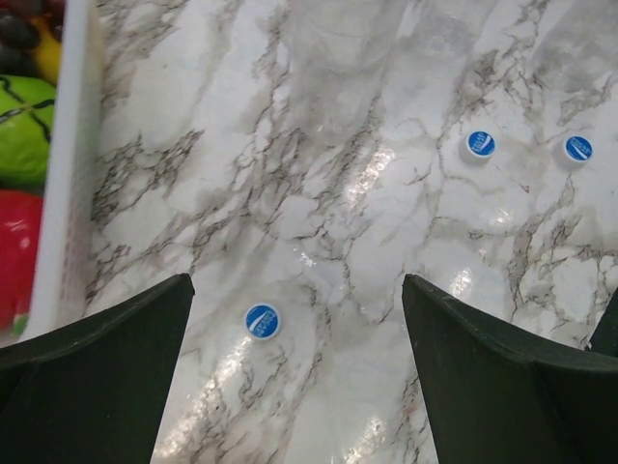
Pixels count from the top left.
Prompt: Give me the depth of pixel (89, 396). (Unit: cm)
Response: 8.3 centimeters

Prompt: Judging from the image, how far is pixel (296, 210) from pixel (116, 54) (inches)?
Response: 9.4 inches

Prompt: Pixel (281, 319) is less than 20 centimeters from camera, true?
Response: No

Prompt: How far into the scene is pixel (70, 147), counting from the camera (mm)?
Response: 225 millimeters

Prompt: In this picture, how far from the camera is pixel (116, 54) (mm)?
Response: 366 millimeters

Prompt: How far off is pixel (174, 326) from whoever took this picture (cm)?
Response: 13.4 centimeters

